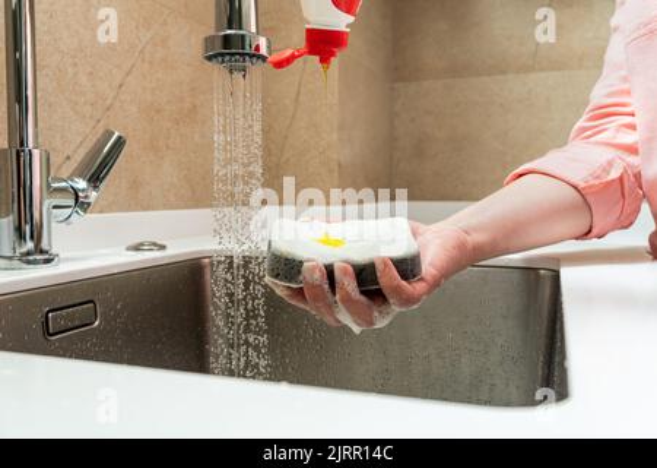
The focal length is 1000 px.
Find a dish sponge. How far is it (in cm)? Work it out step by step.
Pixel: (342, 249)
Endpoints: (269, 250), (418, 249)
Span in pixels = √((418 - 269)² + (250 - 249)²) = 149 px
Physical span ≈ 13.5 cm
Depth = focal length × physical span / span in pixels = 1000 × 13.5 / 149 = 90.6 cm
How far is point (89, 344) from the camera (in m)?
1.041
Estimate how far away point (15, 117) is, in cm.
103.5
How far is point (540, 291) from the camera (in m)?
1.188
